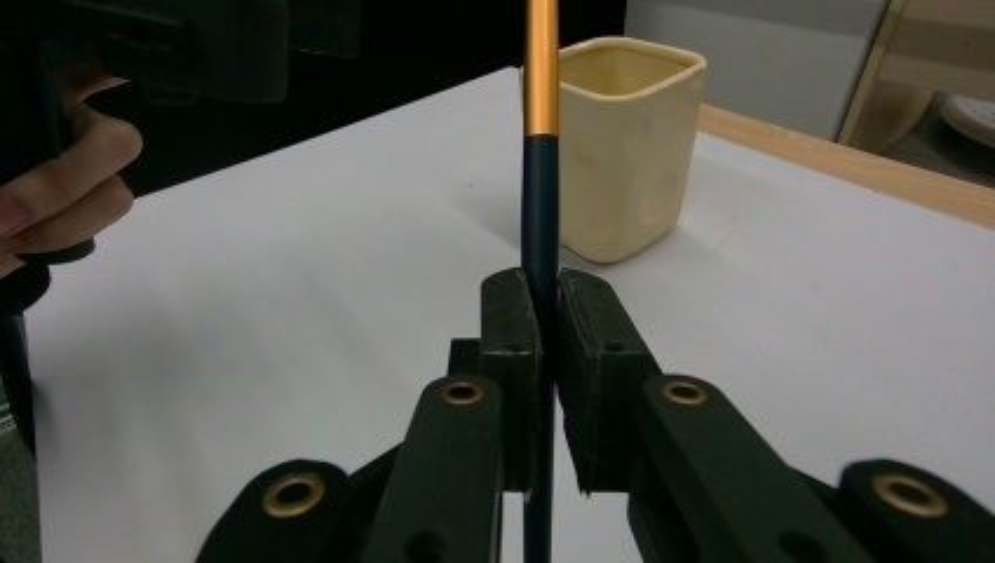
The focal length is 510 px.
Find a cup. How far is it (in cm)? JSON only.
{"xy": [630, 78], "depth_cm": 31.7}
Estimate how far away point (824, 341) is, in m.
0.257
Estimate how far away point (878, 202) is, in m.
0.344
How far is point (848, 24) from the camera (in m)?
1.151
